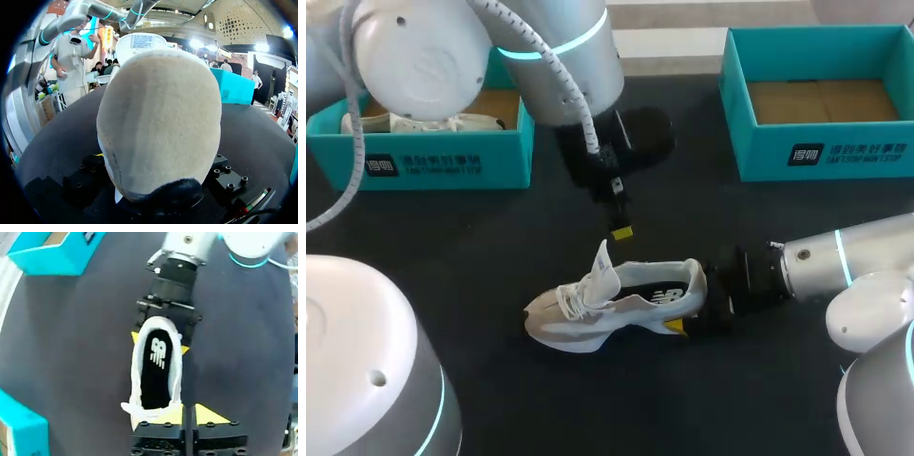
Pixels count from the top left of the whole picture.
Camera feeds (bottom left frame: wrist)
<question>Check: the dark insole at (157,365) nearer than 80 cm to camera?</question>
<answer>Yes</answer>
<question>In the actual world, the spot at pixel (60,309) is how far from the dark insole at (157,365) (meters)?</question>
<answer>0.323</answer>
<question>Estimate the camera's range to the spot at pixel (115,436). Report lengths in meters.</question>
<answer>0.358</answer>
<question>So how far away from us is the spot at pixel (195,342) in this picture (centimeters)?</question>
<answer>38.2</answer>
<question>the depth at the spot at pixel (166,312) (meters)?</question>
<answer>0.327</answer>
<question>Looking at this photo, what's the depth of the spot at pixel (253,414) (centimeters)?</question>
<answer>33.2</answer>
